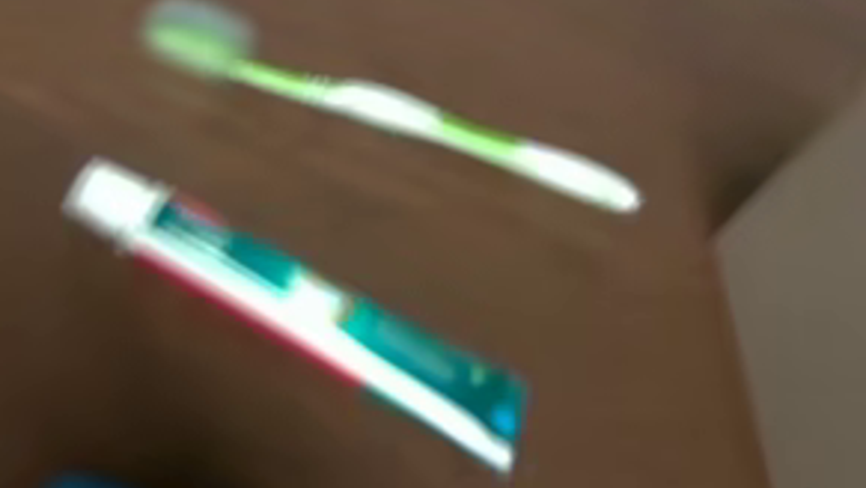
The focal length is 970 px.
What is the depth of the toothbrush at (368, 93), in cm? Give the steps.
Actual span ≈ 19.0 cm
Edge pixels: (146, 19), (626, 179)
Span in pixels = √((626 − 146)² + (179 − 19)²) = 506 px
Distance from the camera = focal length × actual span / span in pixels = 970 × 19.0 / 506 = 36.4 cm
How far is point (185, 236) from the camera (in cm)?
27.6
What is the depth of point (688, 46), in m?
0.45
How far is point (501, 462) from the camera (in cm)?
27.3
